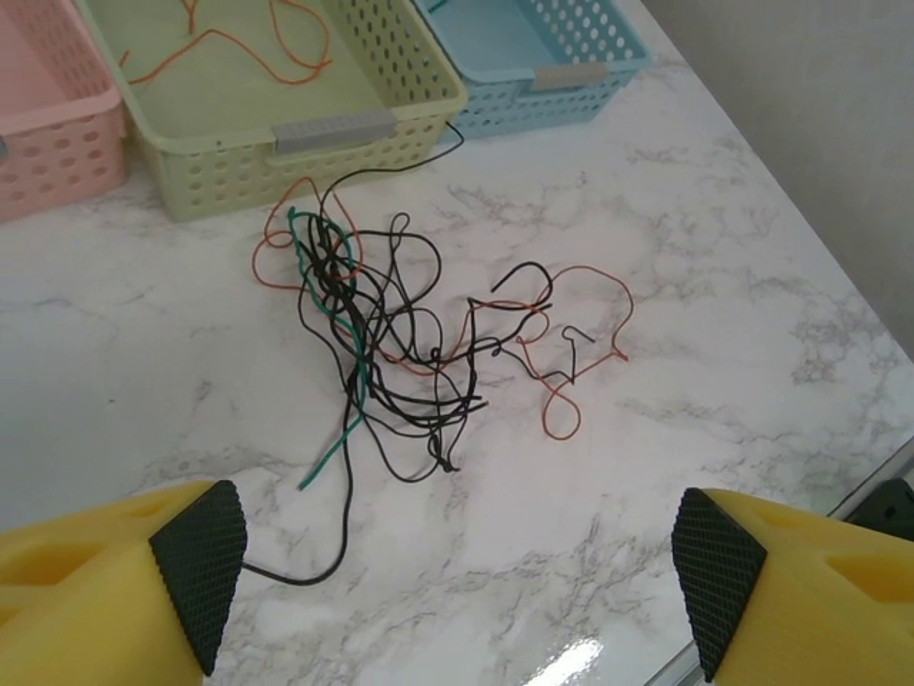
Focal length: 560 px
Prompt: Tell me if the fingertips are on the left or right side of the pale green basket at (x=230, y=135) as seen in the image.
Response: right

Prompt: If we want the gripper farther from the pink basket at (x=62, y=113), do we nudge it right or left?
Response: right

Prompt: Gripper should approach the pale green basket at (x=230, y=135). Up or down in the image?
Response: up

